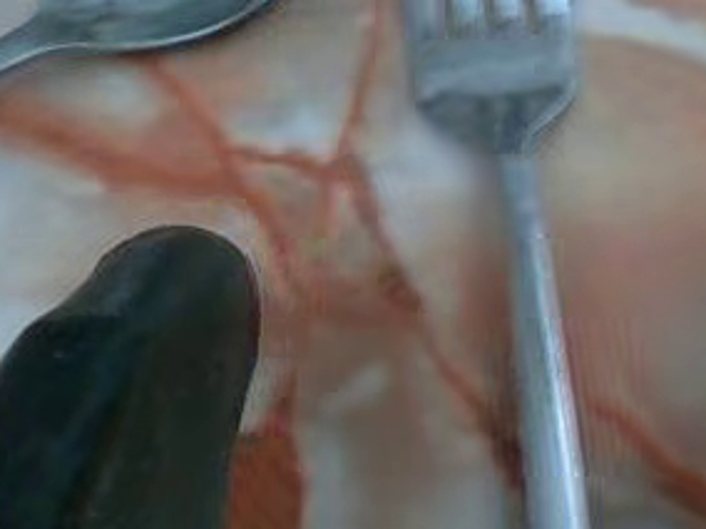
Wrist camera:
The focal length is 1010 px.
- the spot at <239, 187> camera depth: 13.1 cm
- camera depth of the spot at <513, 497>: 10.6 cm
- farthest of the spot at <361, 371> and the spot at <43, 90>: the spot at <43, 90>
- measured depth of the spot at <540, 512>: 10.0 cm
